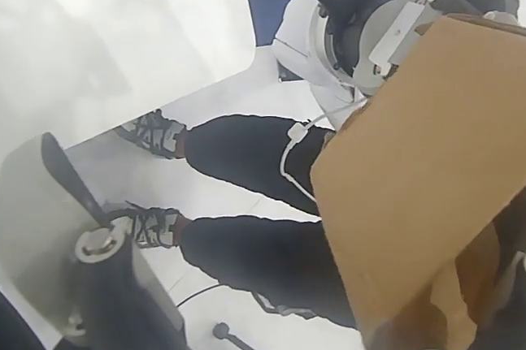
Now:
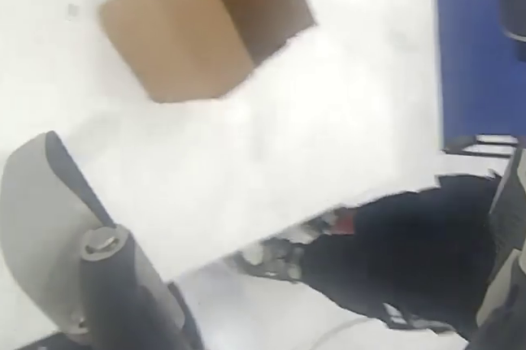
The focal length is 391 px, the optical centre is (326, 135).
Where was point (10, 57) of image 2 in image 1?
out of view
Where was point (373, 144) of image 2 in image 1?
[169, 43]
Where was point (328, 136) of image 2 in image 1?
[102, 30]
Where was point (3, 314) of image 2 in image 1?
out of view
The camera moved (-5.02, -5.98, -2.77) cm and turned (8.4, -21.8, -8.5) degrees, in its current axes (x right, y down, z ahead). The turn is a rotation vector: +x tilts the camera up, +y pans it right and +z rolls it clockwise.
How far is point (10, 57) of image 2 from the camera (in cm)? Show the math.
Match in image 1: out of view, so can't triangulate
Depth by eye ≈ 23.1 cm
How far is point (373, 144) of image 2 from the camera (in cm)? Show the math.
Match in image 1: (169, 43)
Lens distortion: small
With the camera's turn undone = (169, 43) rotated by (-8.4, 21.8, 8.5) degrees = (337, 97)
Disparity in y = 97 - 144 = -47 px
Pixels from centre = 97 - 135 = -38 px
Depth = (focal length · move down - pixels from centre · move ahead) / disparity = (391 · (-5.98) - (-38) · (-2.77)) / (-47) = (-2338.18 - 105.26) / (-47) = -2443.44 / (-47) = 52.0 cm
